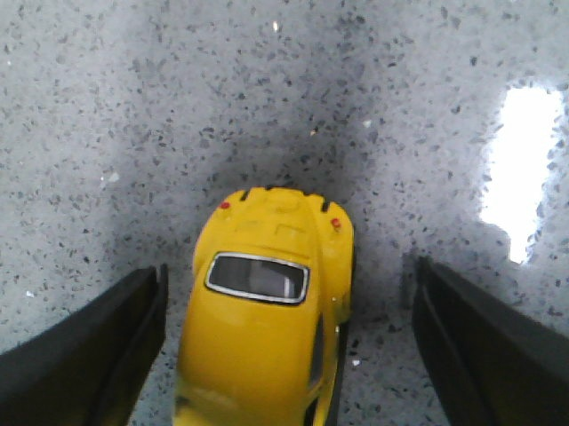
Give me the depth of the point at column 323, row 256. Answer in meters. Approx. 0.114 metres.
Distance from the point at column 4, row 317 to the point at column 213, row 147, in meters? Approx. 0.111 metres.
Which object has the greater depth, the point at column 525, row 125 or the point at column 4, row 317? The point at column 4, row 317.
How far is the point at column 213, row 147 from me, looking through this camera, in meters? Approx. 0.143 metres.
